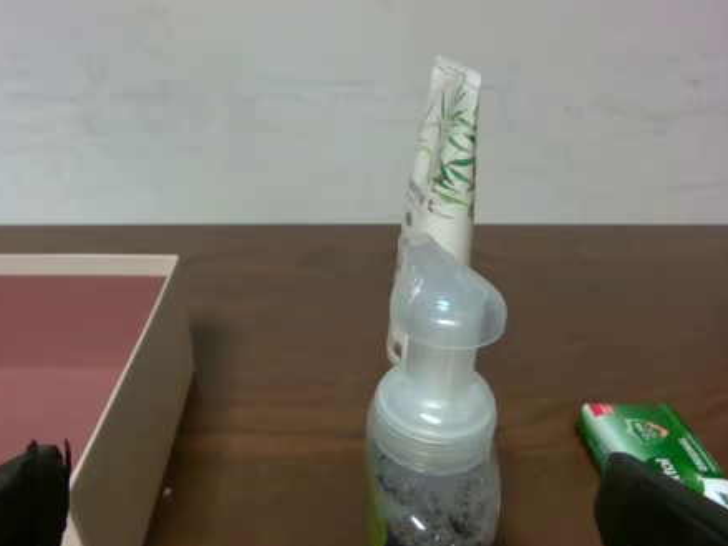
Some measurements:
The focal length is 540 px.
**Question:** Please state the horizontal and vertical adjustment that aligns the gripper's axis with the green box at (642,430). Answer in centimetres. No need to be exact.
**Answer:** right 17, then down 12

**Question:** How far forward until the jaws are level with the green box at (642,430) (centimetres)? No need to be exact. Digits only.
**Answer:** 17

